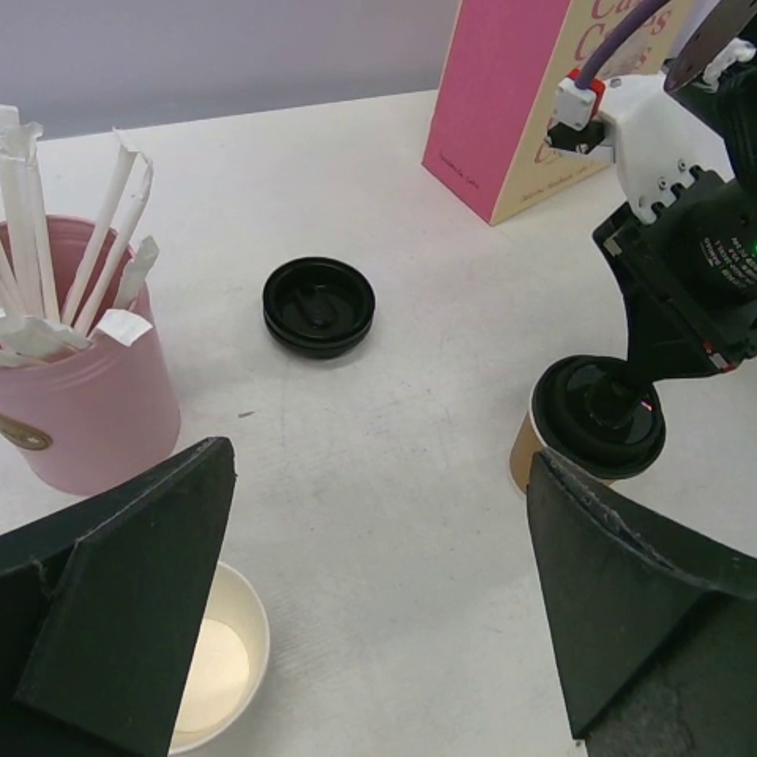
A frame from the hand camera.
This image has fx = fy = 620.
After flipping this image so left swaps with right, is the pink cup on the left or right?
right
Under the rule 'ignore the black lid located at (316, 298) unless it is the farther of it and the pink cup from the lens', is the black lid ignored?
no
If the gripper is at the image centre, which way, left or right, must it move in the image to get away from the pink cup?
right
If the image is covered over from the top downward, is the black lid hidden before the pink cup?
yes
